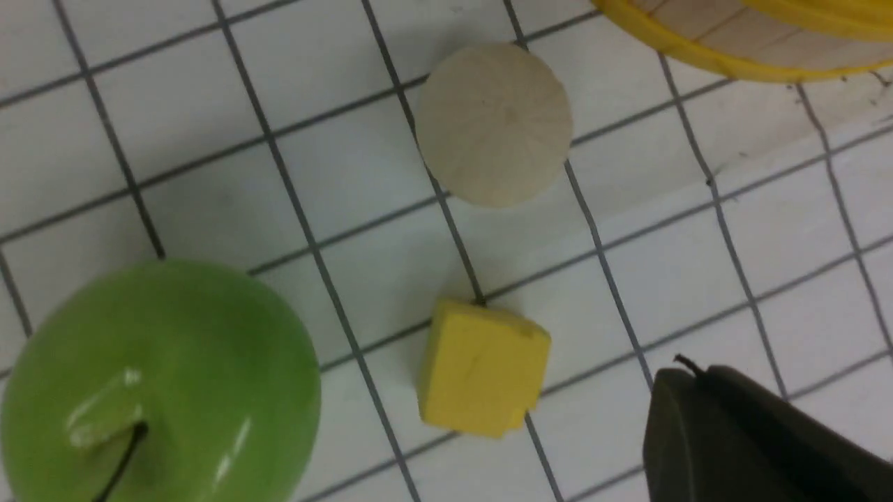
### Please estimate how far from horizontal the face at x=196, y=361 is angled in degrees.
approx. 9°

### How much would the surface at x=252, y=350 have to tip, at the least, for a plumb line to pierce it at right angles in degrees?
approx. 33°

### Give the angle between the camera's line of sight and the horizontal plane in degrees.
approx. 83°

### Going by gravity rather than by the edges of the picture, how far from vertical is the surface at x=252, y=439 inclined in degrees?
approx. 60°

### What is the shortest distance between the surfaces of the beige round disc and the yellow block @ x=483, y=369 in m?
approx. 0.033 metres

